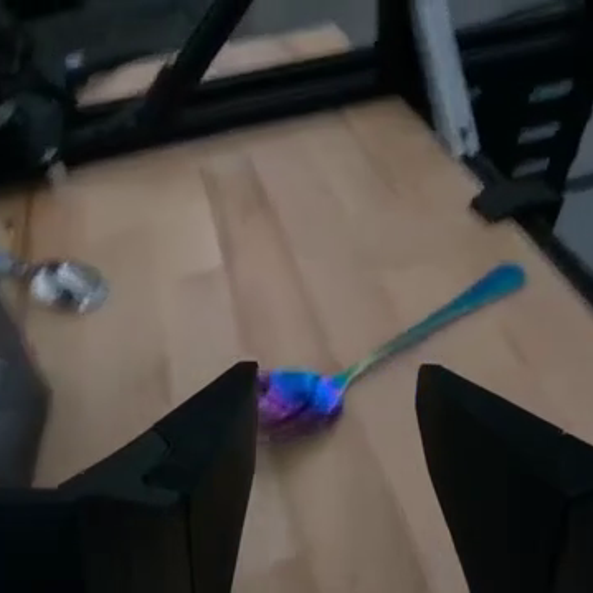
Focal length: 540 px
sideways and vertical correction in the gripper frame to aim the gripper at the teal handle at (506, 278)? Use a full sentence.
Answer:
To center the teal handle at (506, 278) on the tool axis, the gripper moves 0.115 m to the right and 0.043 m down.
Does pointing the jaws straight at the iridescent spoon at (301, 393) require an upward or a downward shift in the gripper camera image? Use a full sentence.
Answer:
In the wrist camera frame, the gripper points at the iridescent spoon at (301, 393) by going down.
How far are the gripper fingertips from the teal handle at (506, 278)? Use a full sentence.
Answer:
The teal handle at (506, 278) is located 0.247 m from the end effector's fingertips.
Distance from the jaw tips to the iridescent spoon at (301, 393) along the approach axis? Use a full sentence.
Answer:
The remaining forward travel before the fingers are even with the iridescent spoon at (301, 393) is 0.131 m.
